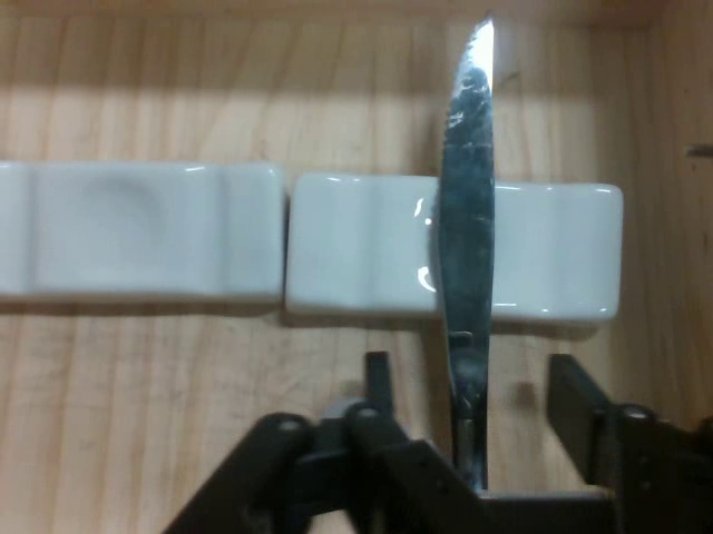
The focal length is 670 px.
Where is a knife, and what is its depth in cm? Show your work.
Pixel: (466, 191)
Edges: (439, 254), (492, 254)
Apparent size = 492 - 439 = 53 px
True size ≈ 1.7 cm
Distance = focal length × true size / apparent size = 670 × 1.7 / 53 = 21.5 cm
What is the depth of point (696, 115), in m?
0.219
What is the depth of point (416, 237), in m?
0.217
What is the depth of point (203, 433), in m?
0.222
